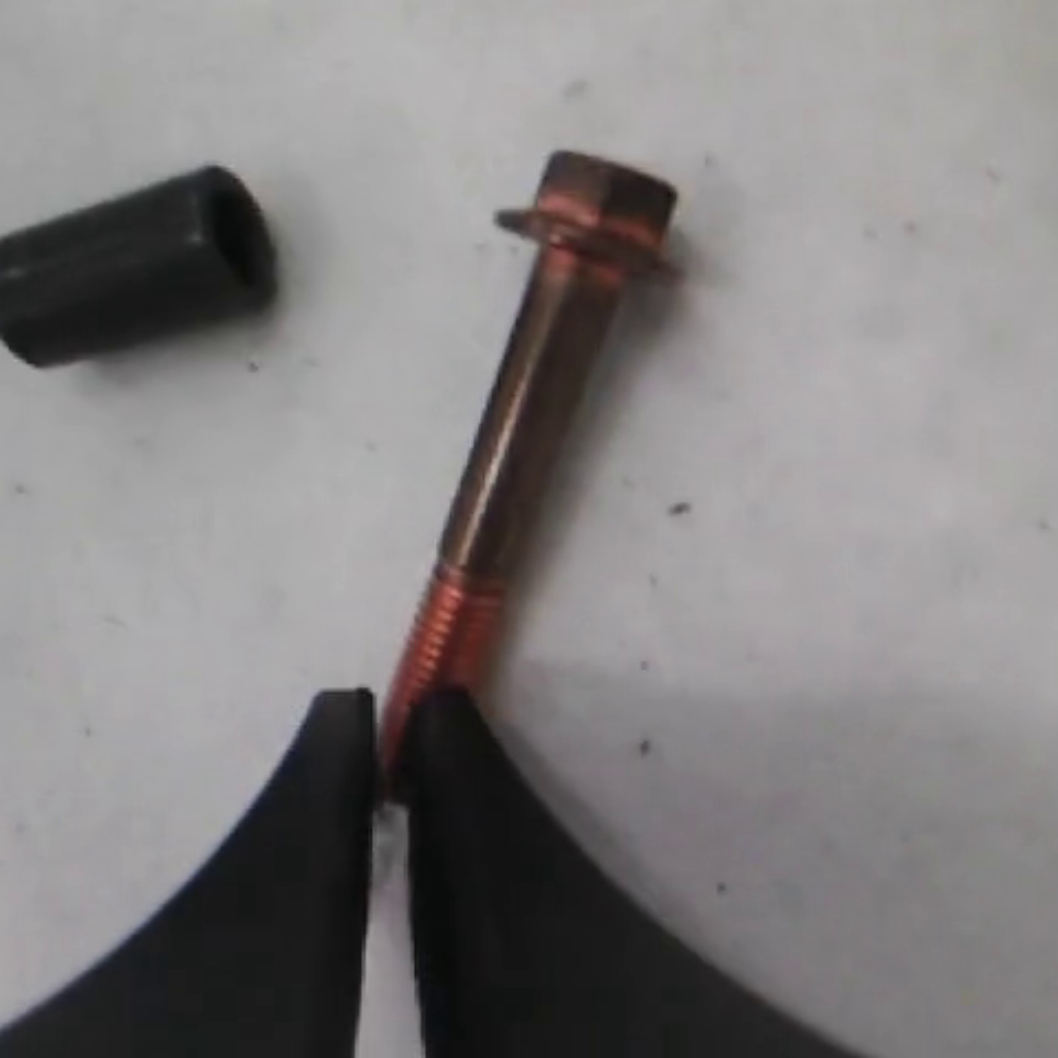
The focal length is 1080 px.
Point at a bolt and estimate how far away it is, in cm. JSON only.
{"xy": [602, 214], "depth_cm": 10.3}
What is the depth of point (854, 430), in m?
0.11
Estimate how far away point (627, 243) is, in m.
0.10
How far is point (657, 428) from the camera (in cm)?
12.0
